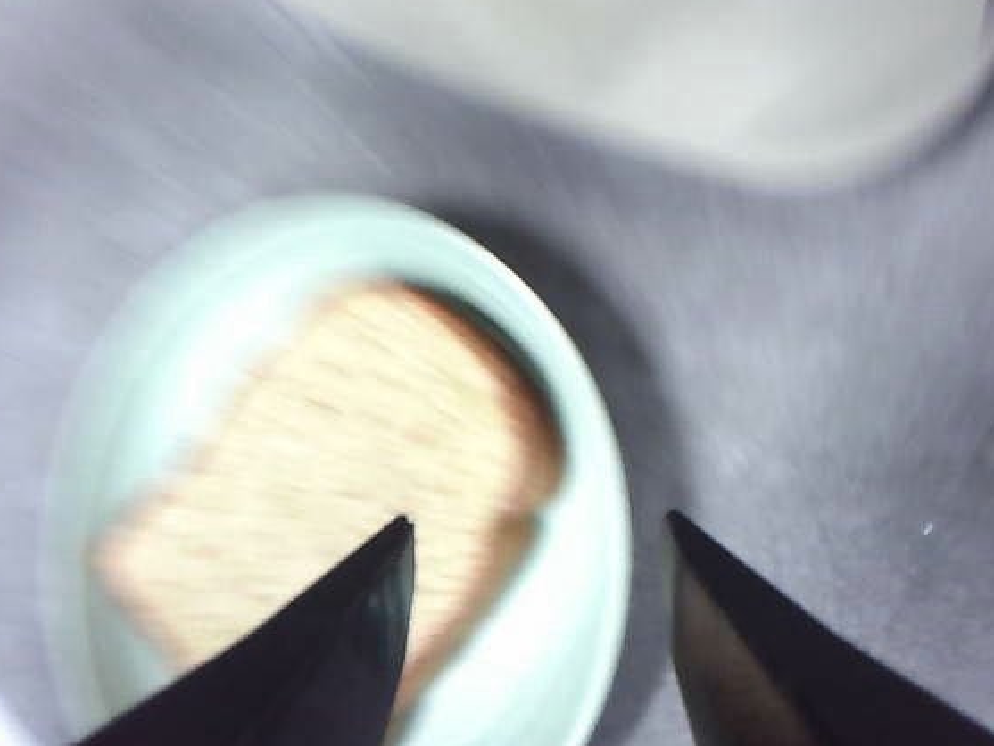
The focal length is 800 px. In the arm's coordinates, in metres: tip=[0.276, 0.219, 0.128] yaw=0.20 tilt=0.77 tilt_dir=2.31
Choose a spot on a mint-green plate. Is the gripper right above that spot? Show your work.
Mint-green plate: at (513, 707)
Going straight down, the gripper lands at: (710, 556)
Gap right in the picture ≈ -0.058 m
Gap up in the picture ≈ -0.041 m
Picture right, in the arm's axes = (cos(yaw), sin(yaw)) = (cos(0.20), sin(0.20)) = (0.980, 0.199)
Picture up, in the arm's axes = (-sin(yaw), cos(yaw)) = (-0.199, 0.980)
Move = gap right × picture right + gap up × picture up = -0.058 × (0.980, 0.199) + (-0.041) × (-0.199, 0.980) = (-0.049, -0.052) m
Goal = tip + move = (0.276, 0.219) + (-0.049, -0.052) = (0.227, 0.167) m
Length of the move = √((-0.049)² + (-0.052)²) = 0.071 m
Lined up (within 0.02 m)? 0.071 ≥ 0.02, so no
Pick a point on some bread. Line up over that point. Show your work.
Bread: at (389, 411)
Going straight down, the gripper lands at: (710, 556)
Gap right in the picture ≈ -0.089 m
Gap up in the picture ≈ 0.041 m
Picture right, in the arm's axes = (cos(yaw), sin(yaw)) = (cos(0.20), sin(0.20)) = (0.980, 0.199)
Picture up, in the arm's axes = (-sin(yaw), cos(yaw)) = (-0.199, 0.980)
Move = gap right × picture right + gap up × picture up = -0.089 × (0.980, 0.199) + 0.041 × (-0.199, 0.980) = (-0.095, 0.022) m
Goal = tip + move = (0.276, 0.219) + (-0.095, 0.022) = (0.181, 0.241) m
Length of the move = √((-0.095)² + 0.022²) = 0.098 m
Lined up before moving (within 0.02 m)? 0.098 ≥ 0.02, so no
